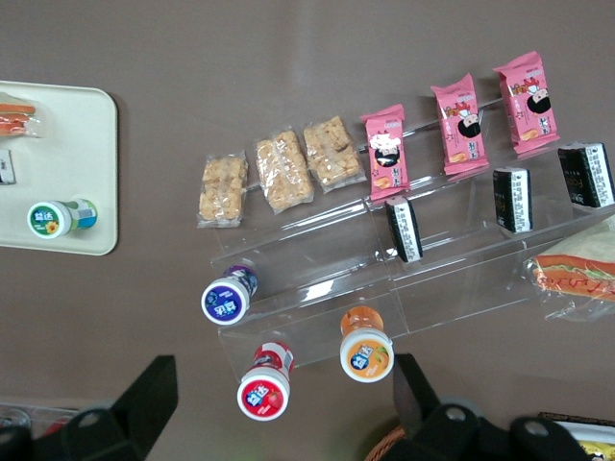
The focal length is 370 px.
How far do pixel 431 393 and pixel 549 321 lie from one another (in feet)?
1.974

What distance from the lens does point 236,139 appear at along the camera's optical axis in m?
0.574

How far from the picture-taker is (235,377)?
64.0 centimetres

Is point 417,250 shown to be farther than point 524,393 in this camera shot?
No

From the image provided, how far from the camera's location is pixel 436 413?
0.097 metres

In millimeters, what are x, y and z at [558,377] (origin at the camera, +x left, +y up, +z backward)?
(-407, -243, -605)

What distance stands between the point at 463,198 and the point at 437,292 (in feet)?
0.503

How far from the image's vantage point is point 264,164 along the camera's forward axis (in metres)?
0.549

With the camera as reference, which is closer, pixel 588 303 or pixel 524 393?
pixel 588 303

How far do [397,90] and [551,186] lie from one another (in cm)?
27.0

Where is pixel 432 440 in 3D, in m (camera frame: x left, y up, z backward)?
(-0.028, -0.048, -0.083)

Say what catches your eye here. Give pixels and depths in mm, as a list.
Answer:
- gum (60, 218): 524 mm

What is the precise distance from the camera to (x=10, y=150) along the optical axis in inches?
23.41

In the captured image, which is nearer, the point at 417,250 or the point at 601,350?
the point at 417,250

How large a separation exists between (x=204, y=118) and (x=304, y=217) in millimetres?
218

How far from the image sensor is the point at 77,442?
88mm

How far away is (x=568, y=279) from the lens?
39.2 cm

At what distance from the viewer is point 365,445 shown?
0.646 m
